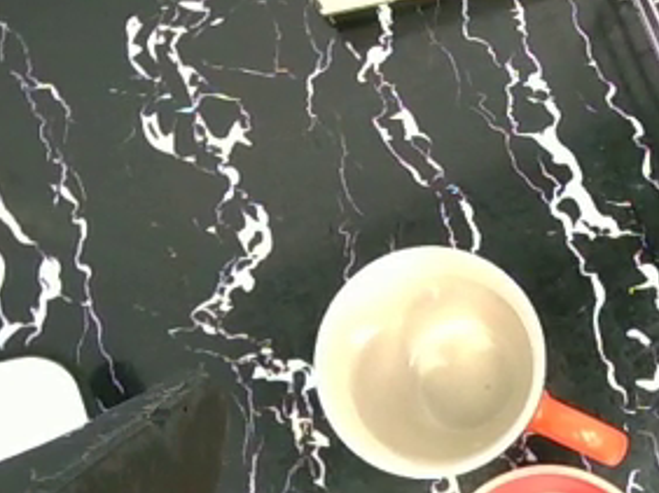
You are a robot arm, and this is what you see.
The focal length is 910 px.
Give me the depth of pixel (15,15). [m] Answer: 0.519 m
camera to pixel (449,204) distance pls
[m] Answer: 0.435 m
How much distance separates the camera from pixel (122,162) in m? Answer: 0.485 m
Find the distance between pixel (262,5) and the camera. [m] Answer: 0.483 m
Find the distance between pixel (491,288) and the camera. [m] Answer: 0.348 m
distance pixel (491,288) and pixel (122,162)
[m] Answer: 0.222 m
